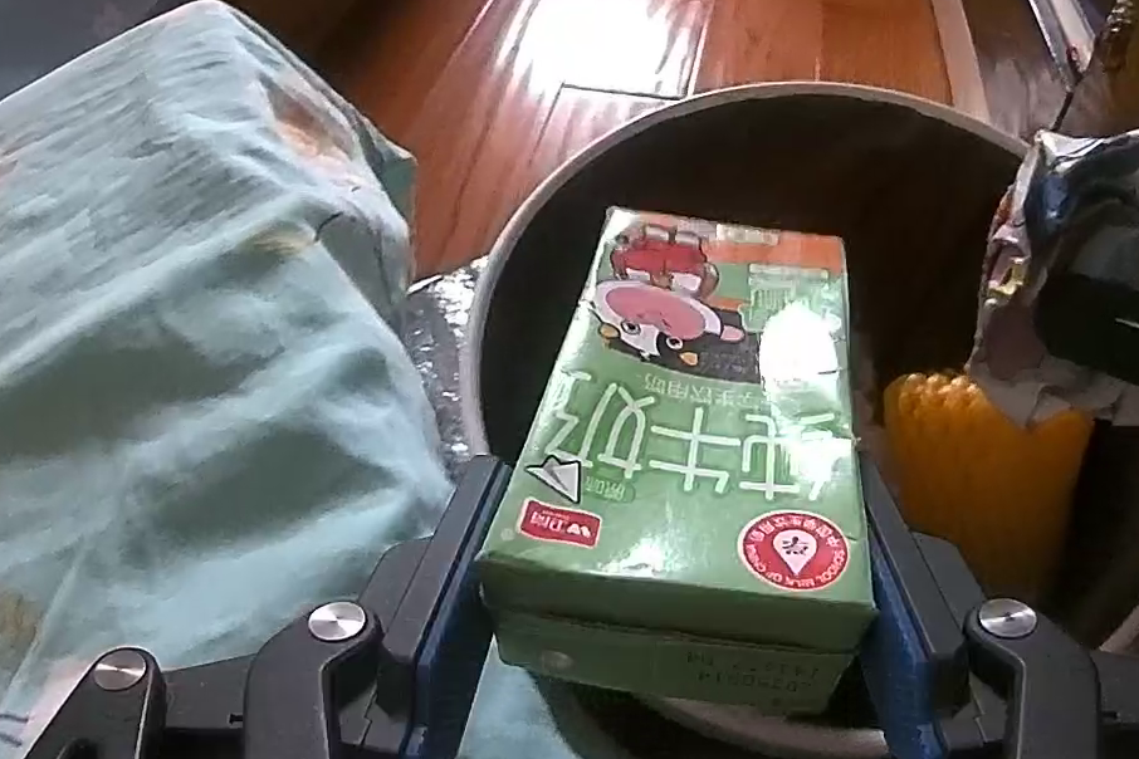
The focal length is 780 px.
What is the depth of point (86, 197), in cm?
18.9
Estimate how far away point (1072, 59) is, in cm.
55.9
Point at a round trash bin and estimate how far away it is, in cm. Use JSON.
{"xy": [908, 179], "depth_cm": 25.8}
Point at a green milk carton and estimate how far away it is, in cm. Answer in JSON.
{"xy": [676, 542], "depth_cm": 9.1}
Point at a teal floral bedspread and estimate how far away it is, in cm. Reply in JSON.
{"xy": [83, 382], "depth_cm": 14.8}
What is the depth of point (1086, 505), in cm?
20.6
